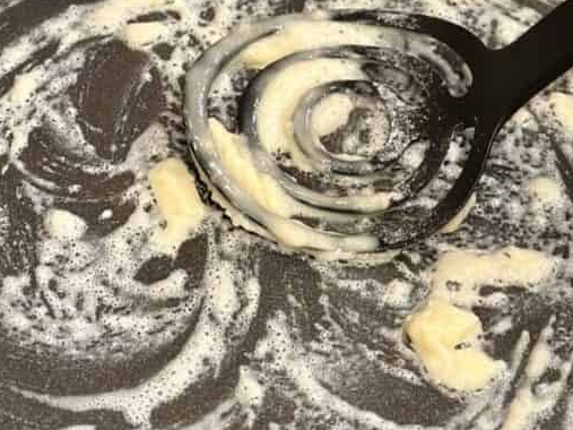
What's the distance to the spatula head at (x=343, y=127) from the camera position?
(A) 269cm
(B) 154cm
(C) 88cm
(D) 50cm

D

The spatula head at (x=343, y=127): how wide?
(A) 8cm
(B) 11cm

A

